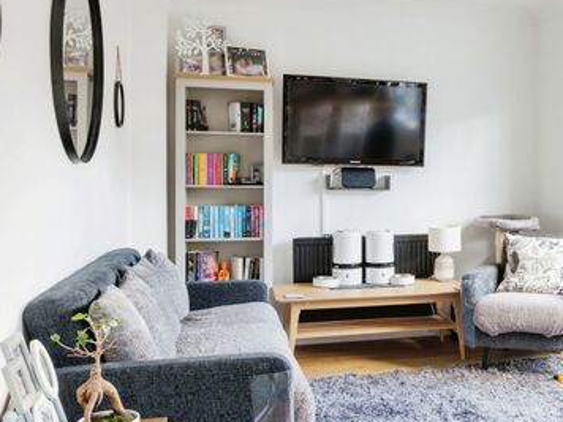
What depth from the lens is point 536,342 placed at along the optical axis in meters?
4.15

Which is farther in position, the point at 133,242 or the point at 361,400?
the point at 133,242

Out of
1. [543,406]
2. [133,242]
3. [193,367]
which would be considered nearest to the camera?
[193,367]

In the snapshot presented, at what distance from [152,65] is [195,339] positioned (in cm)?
220

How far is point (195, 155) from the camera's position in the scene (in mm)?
5201

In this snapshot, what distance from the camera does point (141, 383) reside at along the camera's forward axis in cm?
240

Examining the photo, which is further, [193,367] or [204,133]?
[204,133]

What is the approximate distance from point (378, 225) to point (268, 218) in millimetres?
833

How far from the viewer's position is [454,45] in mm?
5421

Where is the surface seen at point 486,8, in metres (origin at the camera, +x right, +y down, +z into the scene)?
(1.58, -1.58, 5.40)

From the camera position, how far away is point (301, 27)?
5351 mm

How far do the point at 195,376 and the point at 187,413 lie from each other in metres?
0.12

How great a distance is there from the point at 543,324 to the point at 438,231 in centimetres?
116

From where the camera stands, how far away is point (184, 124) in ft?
16.9

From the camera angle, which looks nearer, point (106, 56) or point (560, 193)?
point (106, 56)

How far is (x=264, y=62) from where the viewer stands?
5246mm

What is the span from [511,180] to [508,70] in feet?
2.89

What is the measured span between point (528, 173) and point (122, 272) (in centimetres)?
339

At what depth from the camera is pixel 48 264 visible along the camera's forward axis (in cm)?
282

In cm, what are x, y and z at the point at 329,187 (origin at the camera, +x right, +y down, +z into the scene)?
(37, -18, 537)

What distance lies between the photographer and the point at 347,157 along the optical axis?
5.29 metres

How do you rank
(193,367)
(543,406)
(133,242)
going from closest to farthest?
(193,367), (543,406), (133,242)

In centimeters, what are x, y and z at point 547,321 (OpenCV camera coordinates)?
(157, 66, 409)
